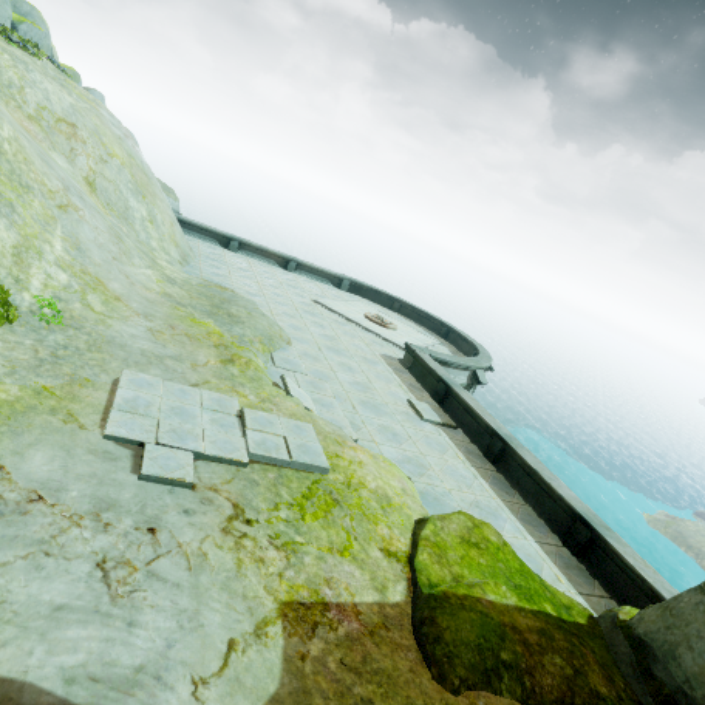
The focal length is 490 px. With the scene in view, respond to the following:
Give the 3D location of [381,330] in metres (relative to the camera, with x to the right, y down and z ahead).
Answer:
(1.35, -1.05, 25.48)

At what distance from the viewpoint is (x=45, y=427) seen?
709 centimetres

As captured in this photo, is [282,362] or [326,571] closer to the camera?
[326,571]

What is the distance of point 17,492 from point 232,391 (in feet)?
17.4

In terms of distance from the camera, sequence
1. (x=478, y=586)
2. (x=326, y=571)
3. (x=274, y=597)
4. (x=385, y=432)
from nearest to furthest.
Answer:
1. (x=274, y=597)
2. (x=326, y=571)
3. (x=478, y=586)
4. (x=385, y=432)

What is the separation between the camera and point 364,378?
17569 millimetres

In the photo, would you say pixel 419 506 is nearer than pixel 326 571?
No

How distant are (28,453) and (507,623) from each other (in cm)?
720

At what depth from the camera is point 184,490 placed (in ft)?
23.4

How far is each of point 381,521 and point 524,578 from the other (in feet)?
8.47

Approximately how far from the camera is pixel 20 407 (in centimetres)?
718

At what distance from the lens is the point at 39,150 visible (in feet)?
47.0

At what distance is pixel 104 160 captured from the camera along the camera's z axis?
19.3m

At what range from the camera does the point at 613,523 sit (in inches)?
1870

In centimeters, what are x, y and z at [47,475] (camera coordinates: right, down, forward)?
(-415, 168, 627)

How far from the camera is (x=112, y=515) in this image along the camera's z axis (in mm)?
6101

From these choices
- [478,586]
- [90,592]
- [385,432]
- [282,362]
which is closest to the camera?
[90,592]

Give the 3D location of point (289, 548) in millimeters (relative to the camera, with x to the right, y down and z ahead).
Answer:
(-924, 2856, 6968)

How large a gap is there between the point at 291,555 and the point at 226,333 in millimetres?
8664

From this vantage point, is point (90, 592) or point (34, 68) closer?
point (90, 592)

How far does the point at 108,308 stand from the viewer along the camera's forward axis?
11.9 metres

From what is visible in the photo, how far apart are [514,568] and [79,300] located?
1089 centimetres

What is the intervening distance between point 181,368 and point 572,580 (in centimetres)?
968
